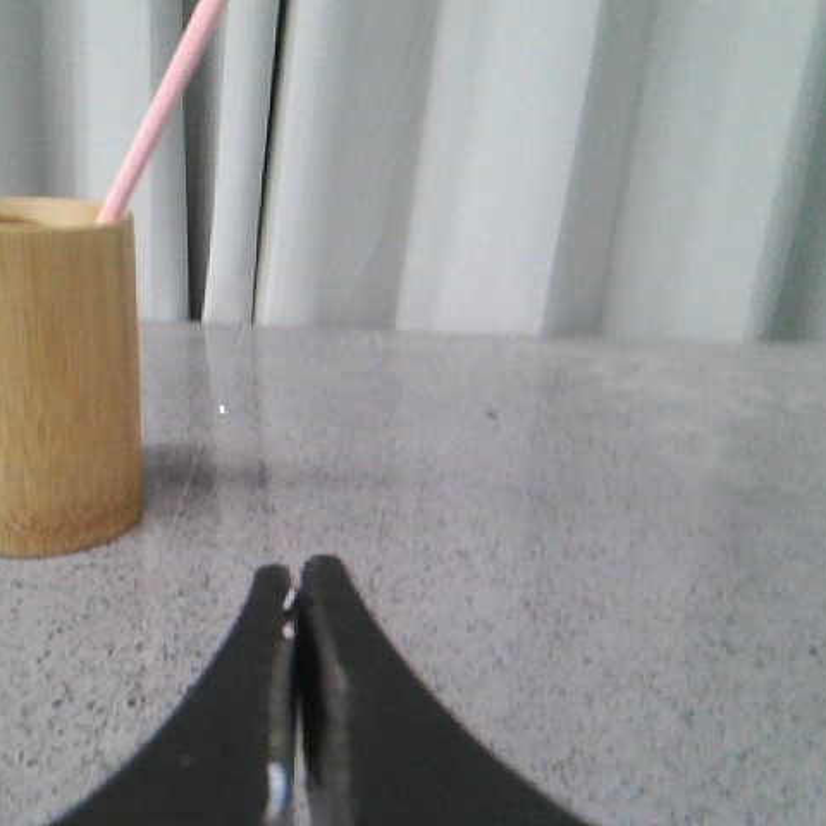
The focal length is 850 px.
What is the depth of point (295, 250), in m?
0.673
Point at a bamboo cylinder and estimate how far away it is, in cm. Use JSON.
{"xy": [36, 372], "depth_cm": 31.0}
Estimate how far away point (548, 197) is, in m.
0.653
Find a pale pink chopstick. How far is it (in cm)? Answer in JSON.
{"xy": [159, 112], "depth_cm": 30.6}
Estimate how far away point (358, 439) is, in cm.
46.4
